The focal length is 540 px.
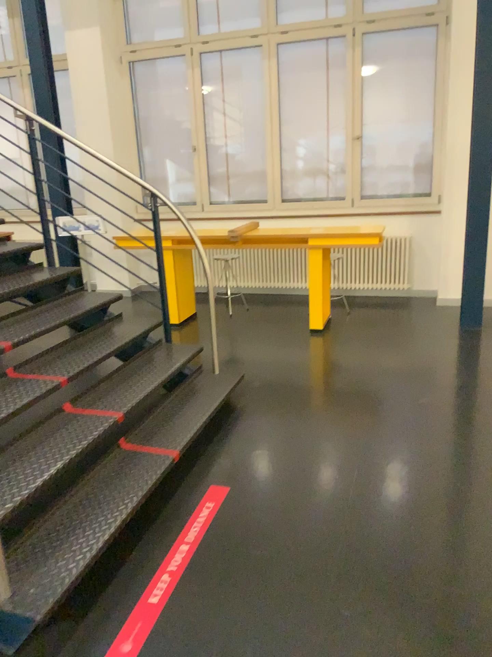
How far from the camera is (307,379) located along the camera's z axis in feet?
12.5

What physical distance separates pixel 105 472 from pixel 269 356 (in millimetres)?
2023

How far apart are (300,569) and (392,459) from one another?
3.00 feet

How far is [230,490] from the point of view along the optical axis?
8.46 feet

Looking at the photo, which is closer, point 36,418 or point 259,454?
point 36,418

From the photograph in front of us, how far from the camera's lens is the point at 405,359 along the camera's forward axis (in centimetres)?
409

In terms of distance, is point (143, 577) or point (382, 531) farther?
point (382, 531)

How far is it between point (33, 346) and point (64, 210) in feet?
4.29

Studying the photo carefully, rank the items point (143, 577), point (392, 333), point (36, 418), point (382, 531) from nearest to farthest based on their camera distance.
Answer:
point (143, 577) → point (382, 531) → point (36, 418) → point (392, 333)

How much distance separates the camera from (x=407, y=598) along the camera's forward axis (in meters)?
1.88

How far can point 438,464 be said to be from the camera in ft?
8.76

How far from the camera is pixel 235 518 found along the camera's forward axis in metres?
2.37

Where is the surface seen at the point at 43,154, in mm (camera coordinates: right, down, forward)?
(-1389, -1153, 3752)

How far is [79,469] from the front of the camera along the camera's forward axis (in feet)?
8.07

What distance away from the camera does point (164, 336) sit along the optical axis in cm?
377

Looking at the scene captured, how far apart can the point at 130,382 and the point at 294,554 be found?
1.39m

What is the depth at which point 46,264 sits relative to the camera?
12.3 feet

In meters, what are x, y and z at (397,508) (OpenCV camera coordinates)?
(0.66, 0.81, 2.36)

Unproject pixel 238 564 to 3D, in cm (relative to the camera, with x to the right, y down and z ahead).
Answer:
(-3, 93, 209)

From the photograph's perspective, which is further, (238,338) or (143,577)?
(238,338)

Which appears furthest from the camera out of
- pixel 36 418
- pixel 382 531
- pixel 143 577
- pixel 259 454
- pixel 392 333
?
pixel 392 333

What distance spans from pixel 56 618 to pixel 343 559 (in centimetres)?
105

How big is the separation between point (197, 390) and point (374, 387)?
3.90 ft
